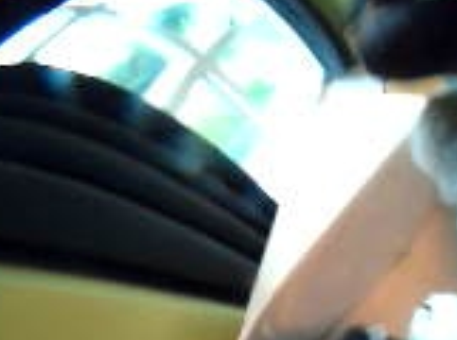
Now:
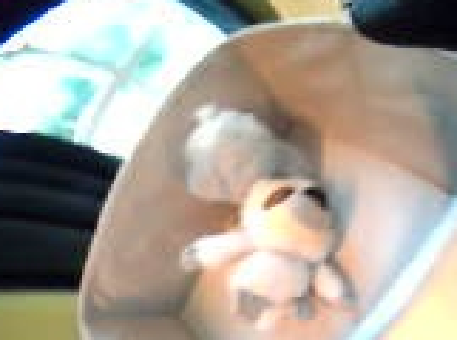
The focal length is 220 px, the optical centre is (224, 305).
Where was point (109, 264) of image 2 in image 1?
[285, 308]
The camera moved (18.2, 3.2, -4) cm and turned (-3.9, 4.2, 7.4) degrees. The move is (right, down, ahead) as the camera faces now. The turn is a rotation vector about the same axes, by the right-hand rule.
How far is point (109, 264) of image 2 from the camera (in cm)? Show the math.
In image 1: (285, 308)
Lens distortion: too large to triangulate
Estimated depth ≈ 24.7 cm
